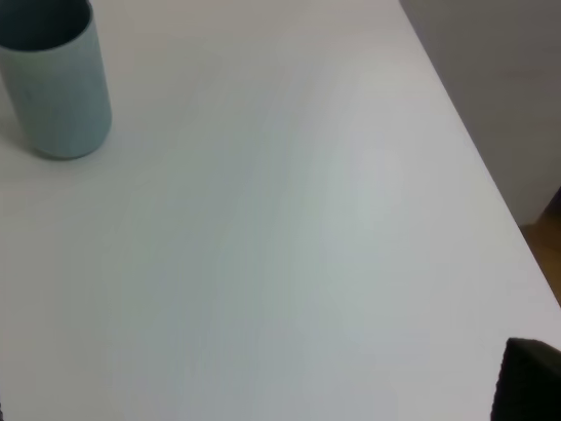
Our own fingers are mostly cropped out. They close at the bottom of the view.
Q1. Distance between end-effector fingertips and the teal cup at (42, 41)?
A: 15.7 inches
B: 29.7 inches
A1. A

